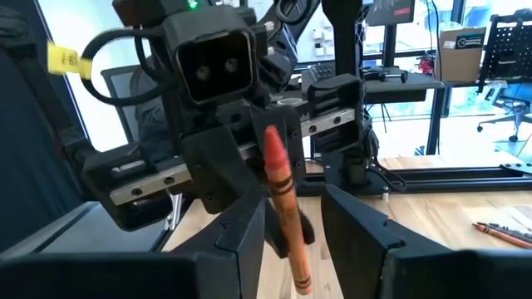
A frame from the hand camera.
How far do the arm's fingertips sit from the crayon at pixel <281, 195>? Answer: Looks like 0.012 m.
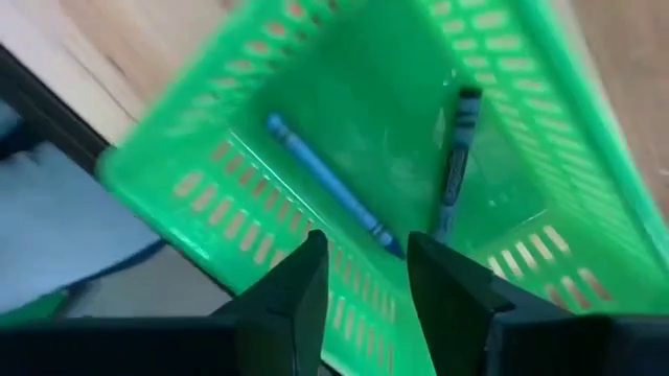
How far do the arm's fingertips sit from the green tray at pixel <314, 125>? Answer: Looks like 0.060 m.
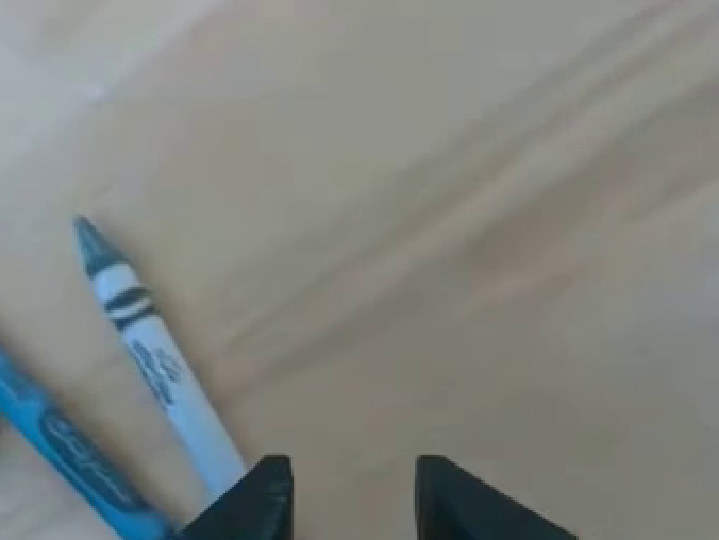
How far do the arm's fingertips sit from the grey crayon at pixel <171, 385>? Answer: Looks like 0.046 m.
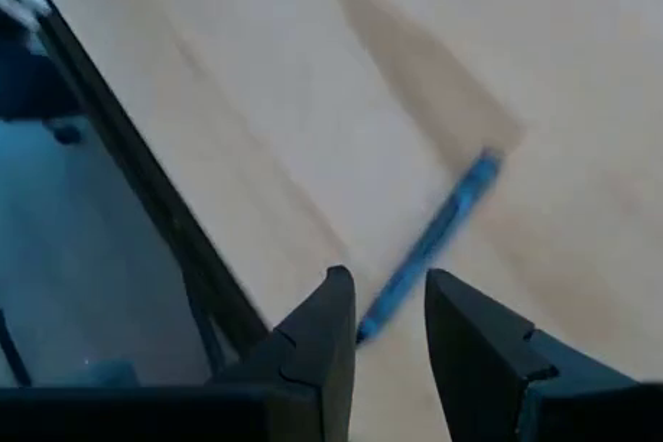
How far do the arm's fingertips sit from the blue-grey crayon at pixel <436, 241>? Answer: Looks like 0.064 m.
